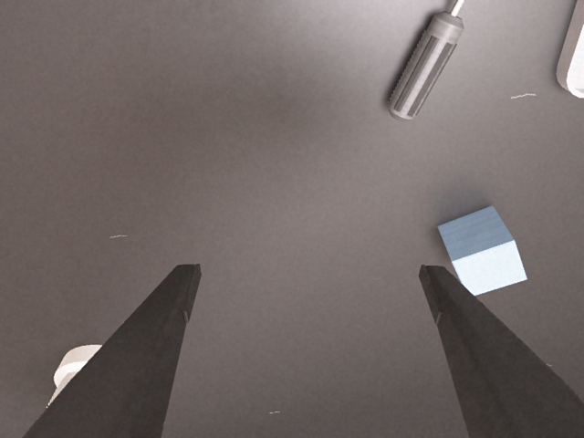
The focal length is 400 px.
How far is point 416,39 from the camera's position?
19.3 centimetres

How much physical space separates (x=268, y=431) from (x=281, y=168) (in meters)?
0.35

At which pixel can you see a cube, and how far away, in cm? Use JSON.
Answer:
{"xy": [483, 251], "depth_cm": 22.9}

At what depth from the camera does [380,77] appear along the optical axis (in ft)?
0.67

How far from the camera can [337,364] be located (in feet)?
1.20

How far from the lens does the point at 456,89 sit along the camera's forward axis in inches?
8.17

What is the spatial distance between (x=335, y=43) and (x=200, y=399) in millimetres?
371

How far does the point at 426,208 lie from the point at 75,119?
21.8cm

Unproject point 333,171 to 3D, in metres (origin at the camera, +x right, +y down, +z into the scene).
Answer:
(0.025, -0.029, 0.240)

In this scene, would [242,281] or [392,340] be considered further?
[392,340]

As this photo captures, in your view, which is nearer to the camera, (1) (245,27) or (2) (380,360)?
(1) (245,27)

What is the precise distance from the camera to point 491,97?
209 mm

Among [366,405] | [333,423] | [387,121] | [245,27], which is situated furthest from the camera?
[333,423]

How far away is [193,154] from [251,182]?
0.04m

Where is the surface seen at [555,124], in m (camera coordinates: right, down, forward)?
(0.144, -0.052, 0.217)

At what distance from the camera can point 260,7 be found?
0.615ft

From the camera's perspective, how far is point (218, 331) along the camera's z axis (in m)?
0.34

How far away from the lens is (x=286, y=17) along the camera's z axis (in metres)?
0.19
